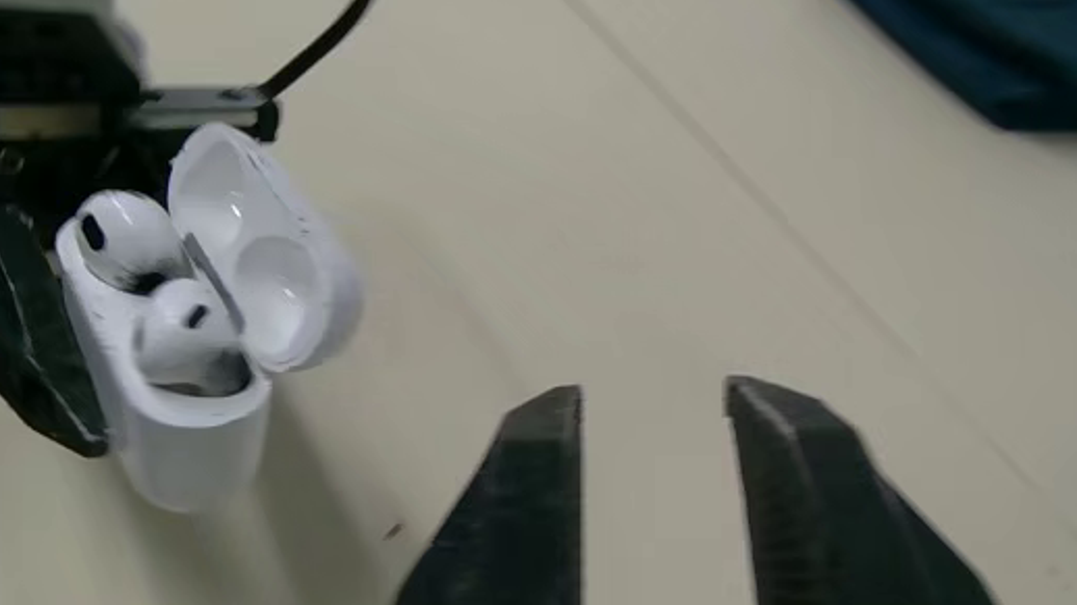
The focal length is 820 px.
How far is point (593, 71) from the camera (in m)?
0.45
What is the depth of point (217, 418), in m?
0.13
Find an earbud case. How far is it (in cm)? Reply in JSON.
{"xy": [271, 256], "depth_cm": 13.3}
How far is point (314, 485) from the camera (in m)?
0.25
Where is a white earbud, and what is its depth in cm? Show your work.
Location: (188, 350)
Endpoints: (191, 279), (191, 391)
Size in pixels = 391 − 279 = 112 px
True size ≈ 1.9 cm
Distance from the camera = focal length × true size ÷ size in pixels = 820 × 1.9 ÷ 112 = 13.9 cm
